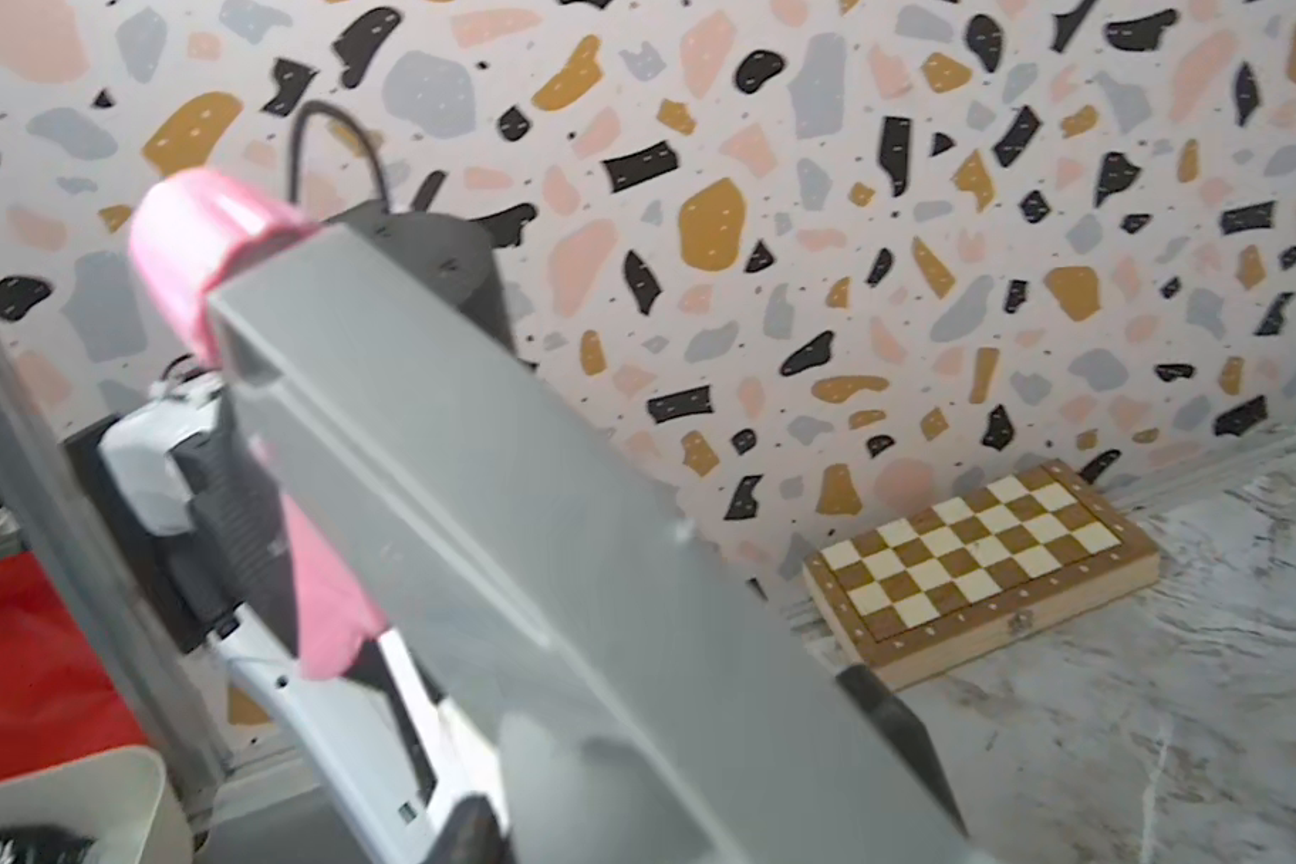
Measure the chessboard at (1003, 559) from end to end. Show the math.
Actual size ≈ 24.3 cm
Edges: (832, 628), (1119, 514)
Size in pixels = √((1119 - 832)² + (628 - 514)²) = 309 px
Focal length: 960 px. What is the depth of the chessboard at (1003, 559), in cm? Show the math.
Depth = focal length · actual size / size in pixels = 960 · 24.3 / 309 = 75.5 cm
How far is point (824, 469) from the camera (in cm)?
80.3
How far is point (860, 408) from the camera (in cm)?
78.8
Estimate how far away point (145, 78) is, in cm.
57.6
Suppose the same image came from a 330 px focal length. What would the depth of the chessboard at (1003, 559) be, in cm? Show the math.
Depth = focal length · actual size / size in pixels = 330 · 24.3 / 309 = 26.0 cm
